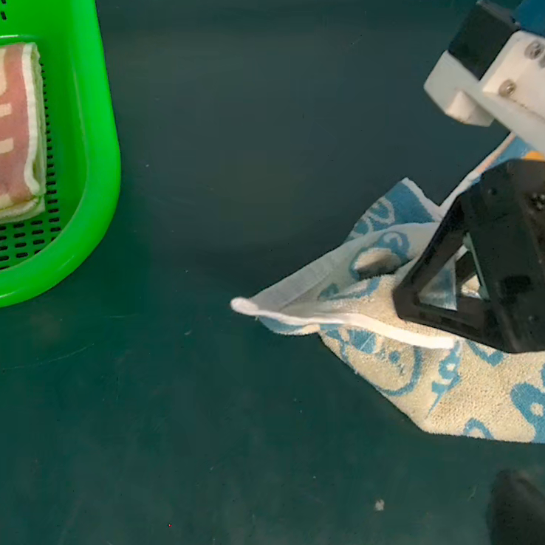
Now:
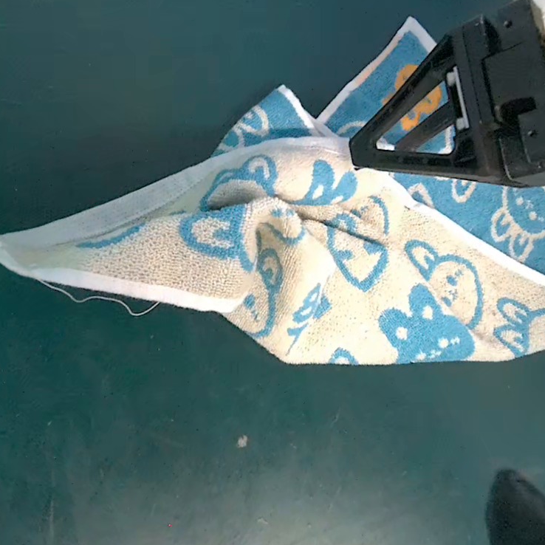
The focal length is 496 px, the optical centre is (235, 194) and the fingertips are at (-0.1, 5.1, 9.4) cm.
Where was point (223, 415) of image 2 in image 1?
[360, 478]
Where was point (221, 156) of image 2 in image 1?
[354, 240]
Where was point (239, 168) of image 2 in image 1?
[378, 242]
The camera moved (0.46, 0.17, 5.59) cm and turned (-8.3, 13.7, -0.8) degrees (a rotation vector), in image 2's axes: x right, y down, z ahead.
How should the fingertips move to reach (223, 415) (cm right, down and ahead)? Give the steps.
In image 1: (360, 478)
Lens distortion: small, but non-square pixels can throw off triangulation
Depth by eye ≈ 26.9 cm
Right of the camera ≈ -0.6 cm
Down from the camera ≈ 11.2 cm
Offset = (right, down, depth) - fingertips = (-0.6, 11.2, 26.9) - (-0.1, 5.1, 9.4) = (-0.5, 6.1, 17.5) cm
Would the fingertips close on that exact spot? no
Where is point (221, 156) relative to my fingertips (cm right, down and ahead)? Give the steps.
In image 1: (354, 240)
Lens distortion: small, but non-square pixels can throw off triangulation
Depth by eye ≈ 28.5 cm
Right of the camera ≈ -0.8 cm
Down from the camera ≈ -2.0 cm
Offset = (right, down, depth) - fingertips = (-0.8, -2.0, 28.5) - (-0.1, 5.1, 9.4) = (-0.7, -7.1, 19.1) cm
Would the fingertips close on that exact spot? no
